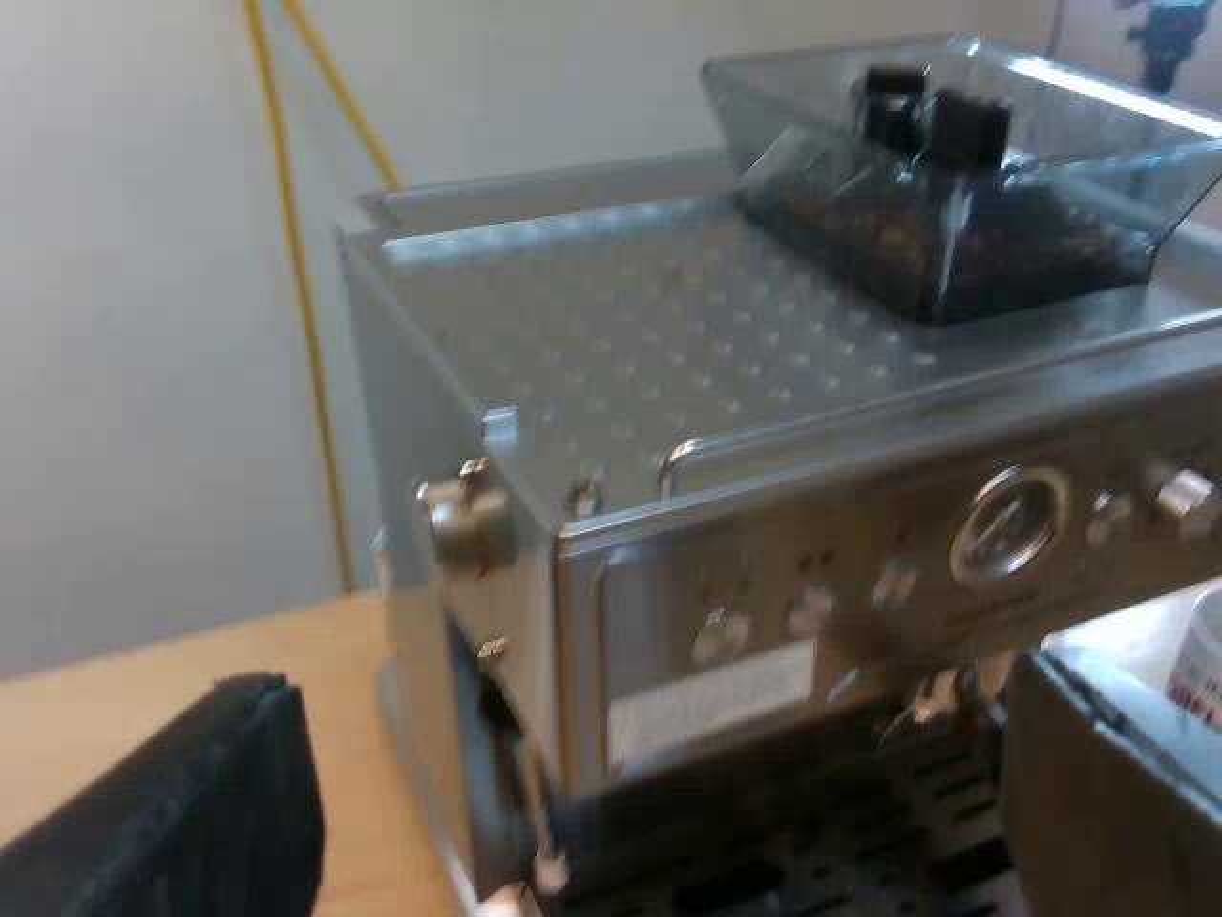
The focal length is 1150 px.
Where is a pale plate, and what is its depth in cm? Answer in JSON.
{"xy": [711, 721], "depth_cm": 33.9}
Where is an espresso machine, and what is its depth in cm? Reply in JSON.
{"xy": [764, 574], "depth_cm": 31.8}
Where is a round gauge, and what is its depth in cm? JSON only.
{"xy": [1009, 520], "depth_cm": 35.2}
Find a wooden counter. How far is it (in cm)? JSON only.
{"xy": [191, 660], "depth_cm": 71.7}
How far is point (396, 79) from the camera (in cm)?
106.8
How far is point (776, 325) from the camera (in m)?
0.38
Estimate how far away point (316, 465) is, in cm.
121.8
